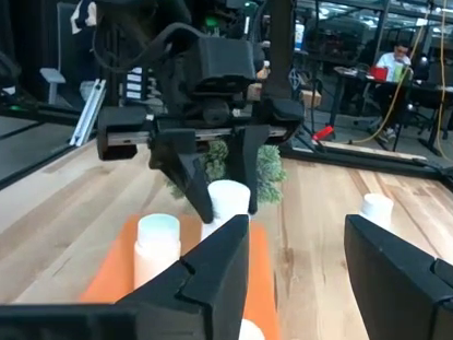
If a reach ended at the bottle at column 157, row 245 instead of the plant at column 269, row 163, which way must the arm go to fix it, left or right?
Right.
To drag a cursor across this photo from the bottle at column 157, row 245 to the plant at column 269, row 163, which way would you move the mouse, left or right?
Right.
